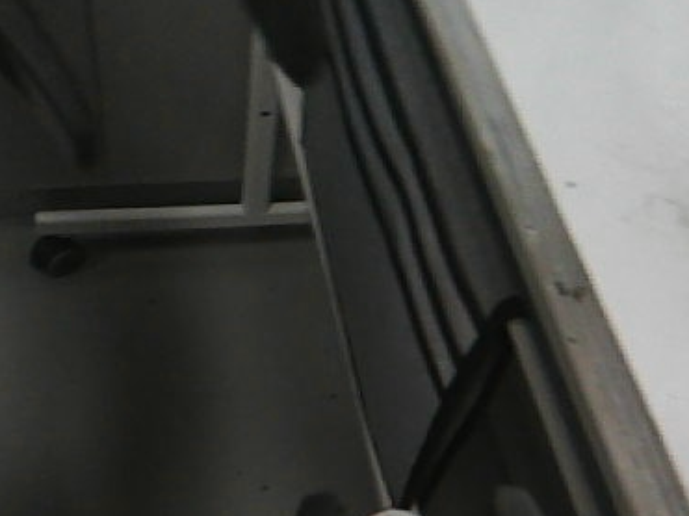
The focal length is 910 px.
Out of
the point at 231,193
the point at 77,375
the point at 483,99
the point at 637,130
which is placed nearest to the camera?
the point at 637,130

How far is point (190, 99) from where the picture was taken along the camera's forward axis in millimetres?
1182

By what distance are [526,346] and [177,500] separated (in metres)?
0.808

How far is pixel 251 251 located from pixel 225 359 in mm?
194

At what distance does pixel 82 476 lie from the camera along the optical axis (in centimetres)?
114.7

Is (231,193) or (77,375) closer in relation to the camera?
(77,375)

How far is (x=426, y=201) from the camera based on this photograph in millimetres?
555

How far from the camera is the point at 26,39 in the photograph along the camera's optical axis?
18.1cm

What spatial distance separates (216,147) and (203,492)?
0.458 m

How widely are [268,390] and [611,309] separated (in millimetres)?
987

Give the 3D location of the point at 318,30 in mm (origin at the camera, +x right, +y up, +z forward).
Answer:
(-5, 49, 200)

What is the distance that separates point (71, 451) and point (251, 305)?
32.5cm

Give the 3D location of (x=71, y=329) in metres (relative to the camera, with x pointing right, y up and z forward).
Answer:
(-0.373, -0.099, 1.276)

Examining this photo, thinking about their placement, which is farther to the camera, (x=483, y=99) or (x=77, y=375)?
(x=77, y=375)

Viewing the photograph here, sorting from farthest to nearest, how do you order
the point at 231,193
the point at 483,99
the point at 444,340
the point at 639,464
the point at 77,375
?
1. the point at 231,193
2. the point at 77,375
3. the point at 444,340
4. the point at 483,99
5. the point at 639,464

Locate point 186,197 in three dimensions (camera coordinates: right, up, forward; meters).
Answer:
(-0.225, 0.085, 1.331)

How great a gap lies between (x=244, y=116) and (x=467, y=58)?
0.847m

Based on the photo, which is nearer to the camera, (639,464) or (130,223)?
(639,464)

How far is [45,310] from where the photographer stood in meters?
1.286

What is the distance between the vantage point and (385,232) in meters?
0.644

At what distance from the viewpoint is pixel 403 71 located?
0.585 metres

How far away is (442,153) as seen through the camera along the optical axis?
0.531 meters

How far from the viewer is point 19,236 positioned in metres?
1.352
